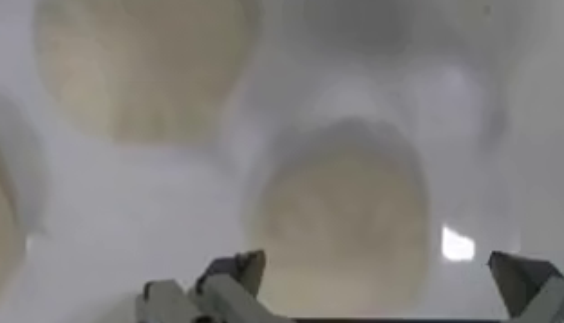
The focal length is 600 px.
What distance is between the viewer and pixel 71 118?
9.84 inches

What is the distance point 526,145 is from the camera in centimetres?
29.8

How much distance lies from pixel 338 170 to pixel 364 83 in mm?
41

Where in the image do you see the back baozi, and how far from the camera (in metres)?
(346, 213), 0.279 metres

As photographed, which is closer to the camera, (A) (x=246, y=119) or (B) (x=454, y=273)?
(A) (x=246, y=119)

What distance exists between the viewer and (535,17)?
0.292m

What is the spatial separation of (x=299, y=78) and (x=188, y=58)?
0.048 meters

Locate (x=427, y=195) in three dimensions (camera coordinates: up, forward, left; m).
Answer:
(-0.016, 0.284, -0.071)

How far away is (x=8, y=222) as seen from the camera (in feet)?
0.771

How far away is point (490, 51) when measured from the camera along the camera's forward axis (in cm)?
28.9

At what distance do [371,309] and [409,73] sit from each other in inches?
4.46

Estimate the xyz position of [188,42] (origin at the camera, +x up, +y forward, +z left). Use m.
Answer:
(0.050, 0.254, 0.038)

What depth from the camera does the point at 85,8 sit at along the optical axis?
242mm

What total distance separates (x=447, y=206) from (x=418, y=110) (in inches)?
1.95

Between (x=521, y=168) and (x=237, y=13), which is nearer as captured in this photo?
(x=237, y=13)

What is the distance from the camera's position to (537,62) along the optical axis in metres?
0.295

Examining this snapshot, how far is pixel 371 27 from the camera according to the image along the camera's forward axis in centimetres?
26.5

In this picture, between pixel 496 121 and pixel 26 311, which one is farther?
pixel 496 121
